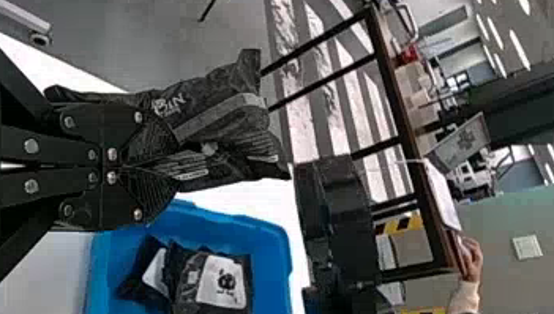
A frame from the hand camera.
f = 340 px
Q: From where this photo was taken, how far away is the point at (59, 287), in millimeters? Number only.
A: 354
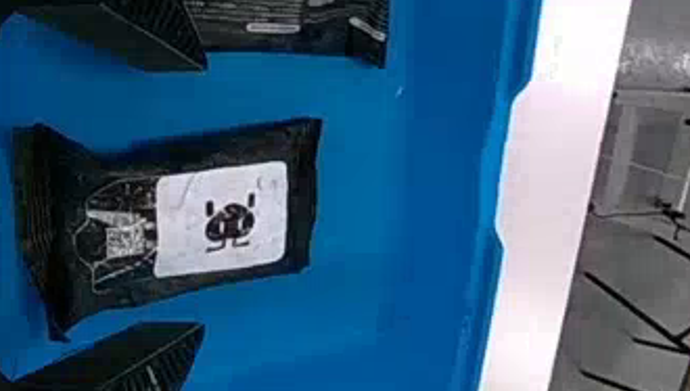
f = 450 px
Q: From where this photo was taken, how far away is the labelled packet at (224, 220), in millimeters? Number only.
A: 216
